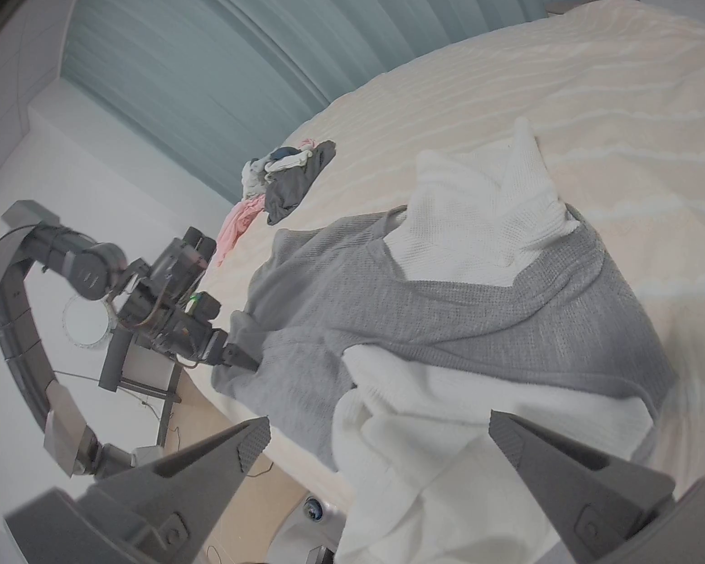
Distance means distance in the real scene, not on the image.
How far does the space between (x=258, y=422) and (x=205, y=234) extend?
104.71 inches

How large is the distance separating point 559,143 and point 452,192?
0.492ft

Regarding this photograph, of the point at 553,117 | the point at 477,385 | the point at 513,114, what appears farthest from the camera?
the point at 513,114

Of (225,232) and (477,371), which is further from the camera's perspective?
(225,232)

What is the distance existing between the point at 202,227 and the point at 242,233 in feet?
5.990

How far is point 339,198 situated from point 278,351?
0.970 feet

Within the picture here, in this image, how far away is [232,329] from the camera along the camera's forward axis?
1.369 feet

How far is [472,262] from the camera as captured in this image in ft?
0.649

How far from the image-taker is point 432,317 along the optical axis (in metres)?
0.202

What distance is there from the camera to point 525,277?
5.64 inches

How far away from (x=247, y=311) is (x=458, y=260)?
0.385 metres

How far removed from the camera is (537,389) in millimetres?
107

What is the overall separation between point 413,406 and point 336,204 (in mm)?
374

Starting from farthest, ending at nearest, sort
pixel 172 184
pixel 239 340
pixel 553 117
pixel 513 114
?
1. pixel 172 184
2. pixel 239 340
3. pixel 513 114
4. pixel 553 117

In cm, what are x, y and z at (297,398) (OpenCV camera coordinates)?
(-6.0, 12.1, 22.7)

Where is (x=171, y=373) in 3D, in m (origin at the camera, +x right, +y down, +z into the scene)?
(-1.797, 0.837, 1.888)

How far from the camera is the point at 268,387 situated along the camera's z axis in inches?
10.53

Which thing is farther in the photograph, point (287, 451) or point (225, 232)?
point (225, 232)

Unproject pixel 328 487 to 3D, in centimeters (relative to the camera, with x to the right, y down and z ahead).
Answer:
(-3.1, 21.5, 19.6)

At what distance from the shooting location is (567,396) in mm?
90

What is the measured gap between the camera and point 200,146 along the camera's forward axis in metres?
1.776

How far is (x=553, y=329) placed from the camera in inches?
5.00

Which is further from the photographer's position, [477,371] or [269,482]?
[269,482]
